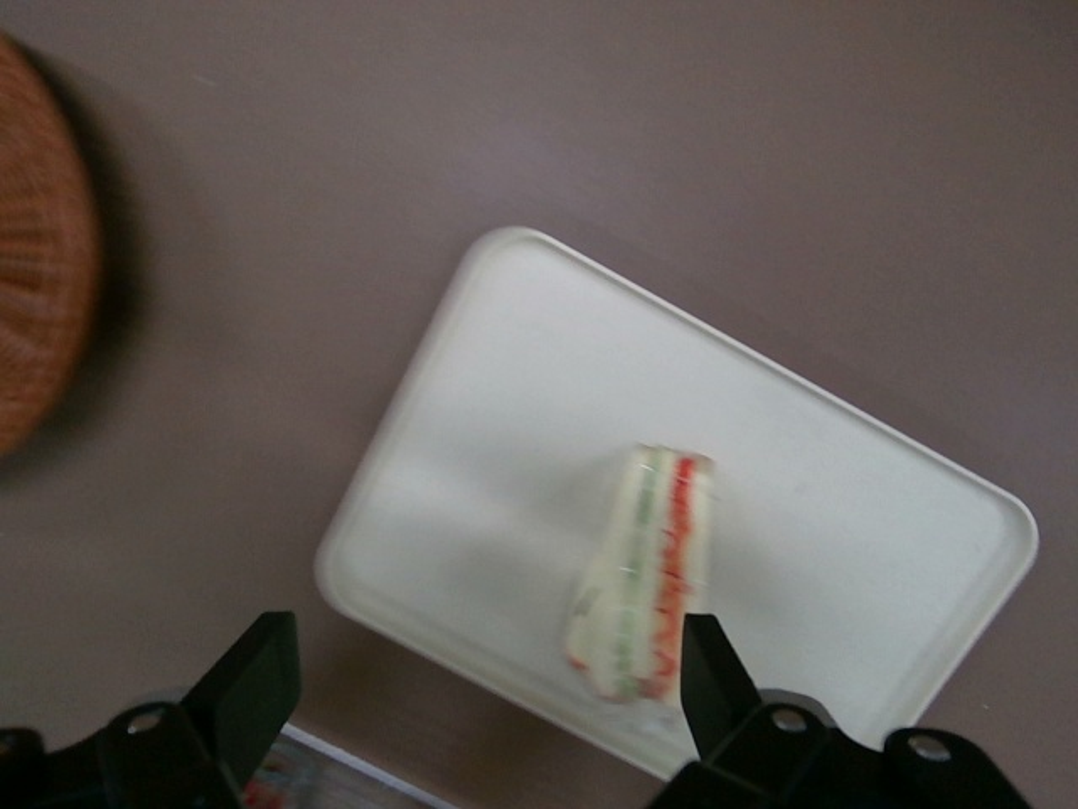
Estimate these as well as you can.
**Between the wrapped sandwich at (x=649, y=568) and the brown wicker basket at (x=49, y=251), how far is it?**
Around 37.4 cm

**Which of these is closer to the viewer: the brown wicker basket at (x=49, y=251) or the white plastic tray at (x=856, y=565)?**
The brown wicker basket

